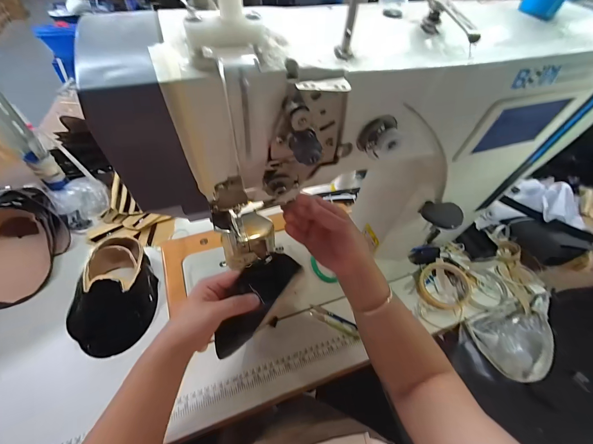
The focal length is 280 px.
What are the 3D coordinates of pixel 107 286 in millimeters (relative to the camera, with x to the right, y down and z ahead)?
(-331, 113, 483)

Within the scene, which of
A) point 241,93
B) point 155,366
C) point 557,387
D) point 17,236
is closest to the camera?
point 241,93

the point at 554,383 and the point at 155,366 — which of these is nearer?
the point at 155,366

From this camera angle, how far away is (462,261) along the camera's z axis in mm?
564

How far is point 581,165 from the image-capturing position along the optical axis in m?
0.687

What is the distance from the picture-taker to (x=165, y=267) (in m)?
0.538

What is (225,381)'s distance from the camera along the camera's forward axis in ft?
1.394

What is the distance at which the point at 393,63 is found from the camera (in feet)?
0.719

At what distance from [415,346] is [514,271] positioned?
367 mm

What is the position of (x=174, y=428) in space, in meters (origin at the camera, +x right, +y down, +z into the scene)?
(-0.167, 0.284, 0.379)

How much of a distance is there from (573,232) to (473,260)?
18.2cm

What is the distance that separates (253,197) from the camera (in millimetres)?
309

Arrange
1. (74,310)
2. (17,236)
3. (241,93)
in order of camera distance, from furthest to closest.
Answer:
(17,236)
(74,310)
(241,93)

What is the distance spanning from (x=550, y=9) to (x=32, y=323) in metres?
0.848

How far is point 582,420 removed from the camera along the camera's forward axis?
1.043m

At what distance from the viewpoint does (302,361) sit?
449mm

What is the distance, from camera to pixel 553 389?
109.9cm

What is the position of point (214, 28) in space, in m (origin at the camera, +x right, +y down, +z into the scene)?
(-0.049, -0.115, 0.164)

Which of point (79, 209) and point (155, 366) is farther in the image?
point (79, 209)

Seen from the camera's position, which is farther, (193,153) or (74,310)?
(74,310)

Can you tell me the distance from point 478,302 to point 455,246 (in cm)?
12.4

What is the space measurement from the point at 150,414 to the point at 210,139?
29.8cm

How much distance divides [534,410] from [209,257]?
1.451 metres
